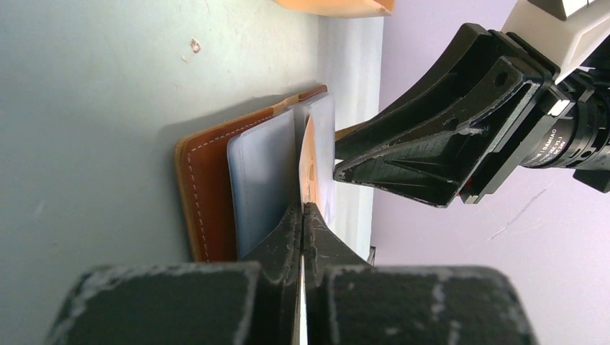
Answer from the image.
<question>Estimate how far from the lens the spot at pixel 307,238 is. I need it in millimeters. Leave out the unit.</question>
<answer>99</answer>
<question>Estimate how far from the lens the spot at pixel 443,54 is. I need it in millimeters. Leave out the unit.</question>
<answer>202</answer>
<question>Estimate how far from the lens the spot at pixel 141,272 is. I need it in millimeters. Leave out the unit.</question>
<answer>34</answer>
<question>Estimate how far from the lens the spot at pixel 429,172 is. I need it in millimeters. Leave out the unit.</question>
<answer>199</answer>
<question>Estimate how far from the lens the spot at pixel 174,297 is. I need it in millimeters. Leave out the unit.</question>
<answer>32</answer>
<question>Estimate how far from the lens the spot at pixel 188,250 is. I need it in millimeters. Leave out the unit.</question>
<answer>98</answer>
